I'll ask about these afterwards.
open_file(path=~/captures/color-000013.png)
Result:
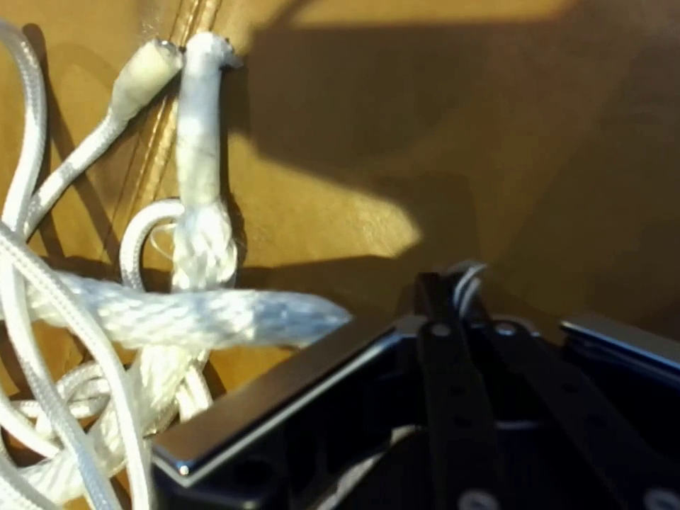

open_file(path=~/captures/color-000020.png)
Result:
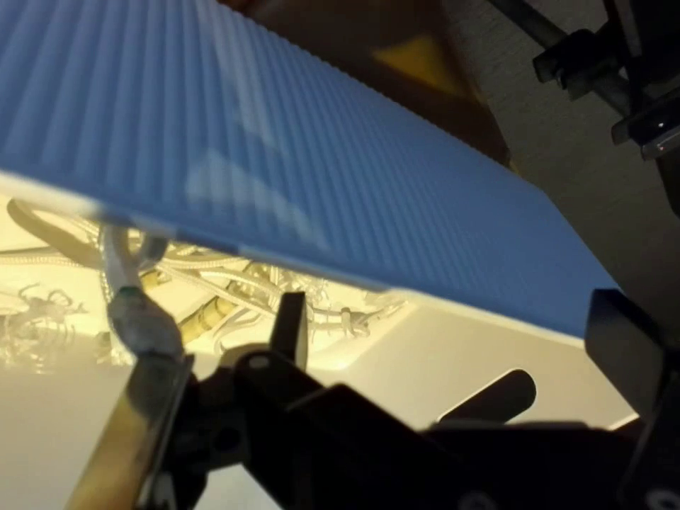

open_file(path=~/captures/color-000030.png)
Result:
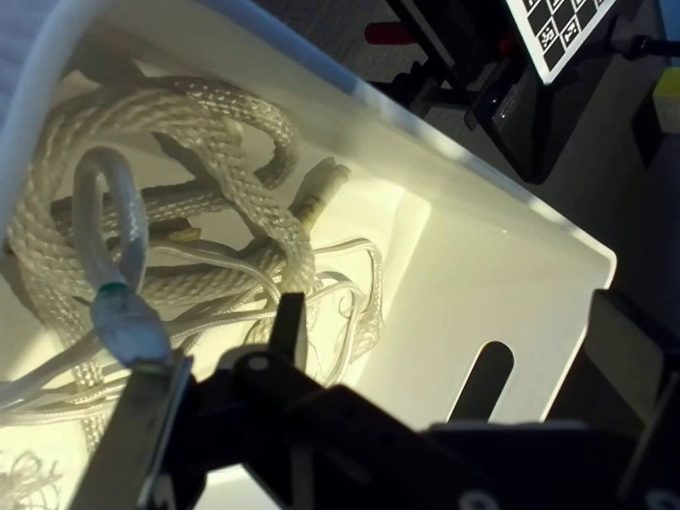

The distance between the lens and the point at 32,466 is 0.288 m.
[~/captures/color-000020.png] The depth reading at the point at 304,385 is 0.106 m.
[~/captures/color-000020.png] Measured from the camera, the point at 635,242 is 1.716 m away.
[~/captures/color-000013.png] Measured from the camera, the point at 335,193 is 0.179 m away.
